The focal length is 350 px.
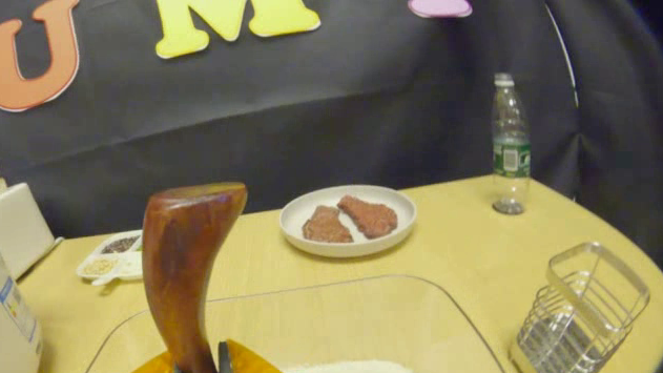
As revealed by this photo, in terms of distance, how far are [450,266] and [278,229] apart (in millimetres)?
277

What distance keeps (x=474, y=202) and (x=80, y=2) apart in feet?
2.973

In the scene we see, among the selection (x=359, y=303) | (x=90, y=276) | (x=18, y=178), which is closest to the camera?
(x=359, y=303)

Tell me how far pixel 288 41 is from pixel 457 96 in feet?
1.344

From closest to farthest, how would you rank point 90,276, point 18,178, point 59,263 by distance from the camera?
point 90,276
point 59,263
point 18,178

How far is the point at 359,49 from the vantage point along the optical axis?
26.35 inches

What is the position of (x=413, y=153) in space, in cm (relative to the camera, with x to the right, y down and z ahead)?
(19.2, -8.3, 75.4)

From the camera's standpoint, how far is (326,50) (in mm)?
657

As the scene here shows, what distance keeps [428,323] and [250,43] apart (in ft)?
2.042

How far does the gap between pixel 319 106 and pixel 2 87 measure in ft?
2.383

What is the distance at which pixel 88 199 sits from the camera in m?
0.595

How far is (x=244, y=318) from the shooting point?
0.313m

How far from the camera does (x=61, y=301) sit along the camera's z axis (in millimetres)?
325

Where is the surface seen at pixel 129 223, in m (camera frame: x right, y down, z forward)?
(-0.434, 0.089, 0.636)

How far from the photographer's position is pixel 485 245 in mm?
419

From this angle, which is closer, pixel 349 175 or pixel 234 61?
pixel 234 61

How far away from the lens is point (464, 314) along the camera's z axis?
0.293m

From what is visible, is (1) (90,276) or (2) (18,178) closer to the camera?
(1) (90,276)

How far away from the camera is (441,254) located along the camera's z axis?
0.411 m

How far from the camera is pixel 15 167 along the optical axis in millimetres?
512

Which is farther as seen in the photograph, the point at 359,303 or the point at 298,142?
the point at 298,142

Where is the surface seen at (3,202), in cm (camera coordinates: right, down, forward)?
(-52.2, 1.7, 35.7)

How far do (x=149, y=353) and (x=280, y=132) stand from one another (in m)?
0.528
